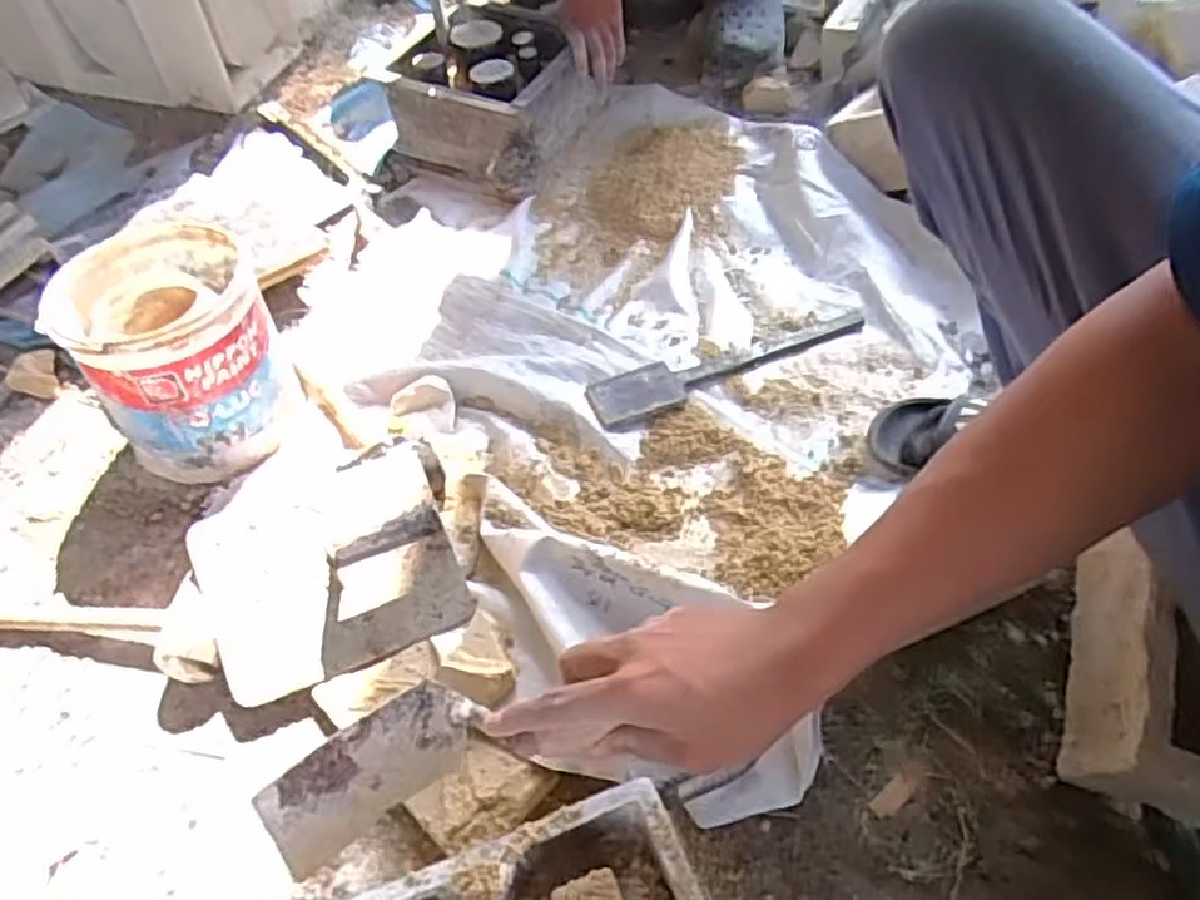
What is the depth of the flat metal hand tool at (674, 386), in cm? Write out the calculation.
Opposite edges: (591, 411), (863, 320)
Physical size across the view ≈ 31.8 cm
Size in the image = √((863 - 591)² + (411 - 320)²) = 287 px
Focal length ≈ 860 px
Depth = focal length · physical size / size in the image = 860 · 31.8 / 287 = 95.3 cm
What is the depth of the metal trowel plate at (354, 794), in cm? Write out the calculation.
Opposite edges: (273, 843), (467, 699)
Physical size across the view ≈ 13.2 cm
Size in the image = √((467 - 273)² + (843 - 699)²) = 242 px
Depth = focal length · physical size / size in the image = 860 · 13.2 / 242 = 46.9 cm
